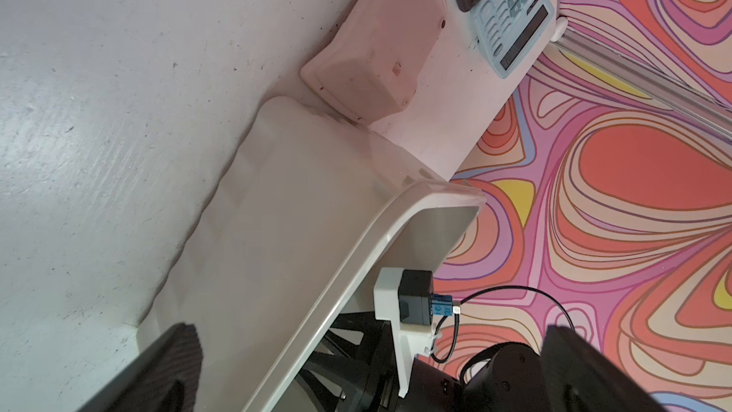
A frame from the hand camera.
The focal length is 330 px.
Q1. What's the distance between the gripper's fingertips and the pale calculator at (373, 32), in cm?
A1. 20.8 cm

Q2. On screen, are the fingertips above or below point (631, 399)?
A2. above

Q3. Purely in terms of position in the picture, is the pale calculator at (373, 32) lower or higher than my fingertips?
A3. higher

